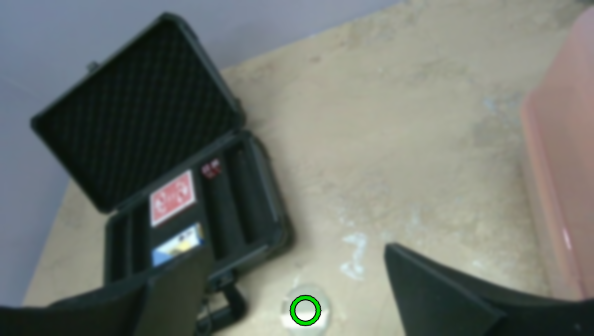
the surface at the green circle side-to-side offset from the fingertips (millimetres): 8 right
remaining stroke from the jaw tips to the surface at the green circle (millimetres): 86
